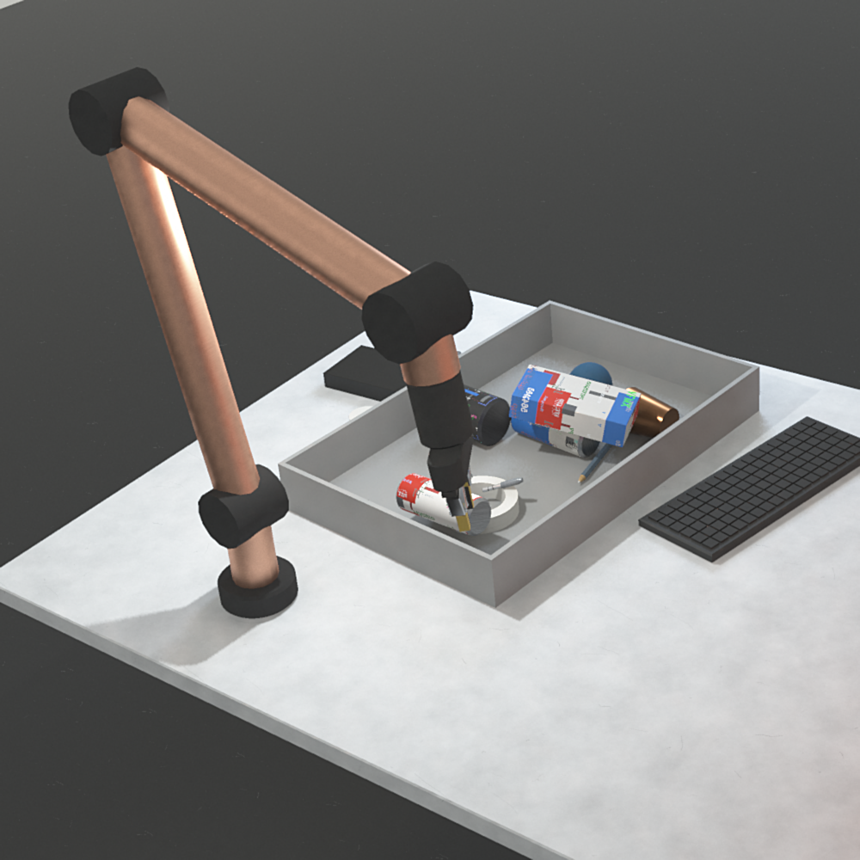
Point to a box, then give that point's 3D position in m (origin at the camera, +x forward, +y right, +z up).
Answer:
[574, 405], at (2.348, 0.204, 0.034)

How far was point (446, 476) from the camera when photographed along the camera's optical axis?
5.658ft

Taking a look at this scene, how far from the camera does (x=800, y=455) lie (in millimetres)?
2346

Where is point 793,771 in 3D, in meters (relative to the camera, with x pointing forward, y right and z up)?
(1.829, 0.398, -0.375)

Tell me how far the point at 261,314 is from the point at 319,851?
195.1cm

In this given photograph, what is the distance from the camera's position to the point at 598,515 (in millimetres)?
2248

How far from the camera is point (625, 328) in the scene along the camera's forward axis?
8.525 feet

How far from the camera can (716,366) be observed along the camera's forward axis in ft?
8.207

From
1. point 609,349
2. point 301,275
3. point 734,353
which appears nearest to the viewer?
point 609,349

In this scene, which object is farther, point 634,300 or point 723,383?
point 634,300

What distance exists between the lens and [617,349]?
8.632ft

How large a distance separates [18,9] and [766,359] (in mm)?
4356

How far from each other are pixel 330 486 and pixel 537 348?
22.19 inches

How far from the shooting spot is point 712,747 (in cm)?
187.3

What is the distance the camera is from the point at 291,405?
2636 millimetres

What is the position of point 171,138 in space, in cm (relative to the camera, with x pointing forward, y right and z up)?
(185.8, -28.8, 32.5)

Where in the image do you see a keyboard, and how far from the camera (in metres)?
(756, 489), 2.279 metres

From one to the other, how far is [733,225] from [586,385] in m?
2.259

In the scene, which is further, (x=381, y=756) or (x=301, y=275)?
(x=301, y=275)
